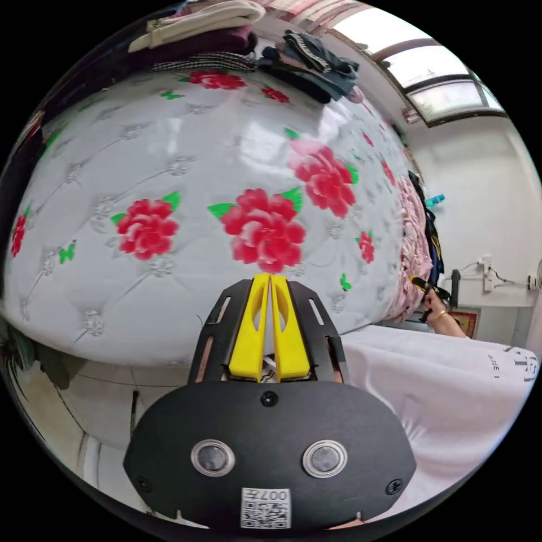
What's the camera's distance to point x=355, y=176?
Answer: 14.9in.
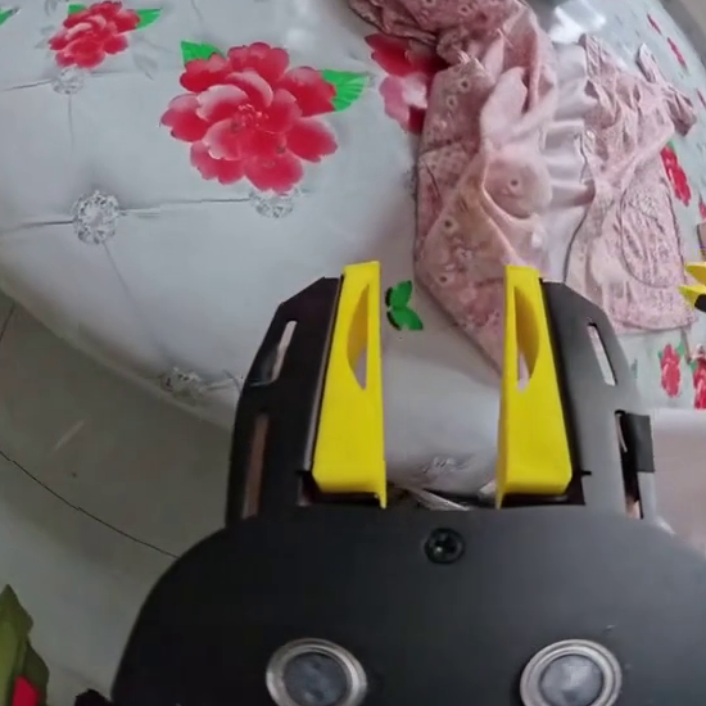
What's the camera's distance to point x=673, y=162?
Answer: 18.4in.
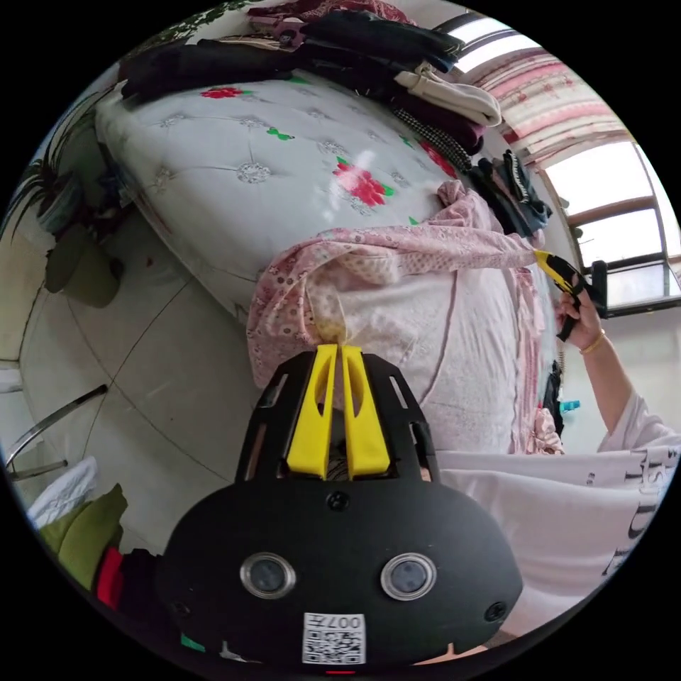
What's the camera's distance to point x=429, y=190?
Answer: 12.3in.
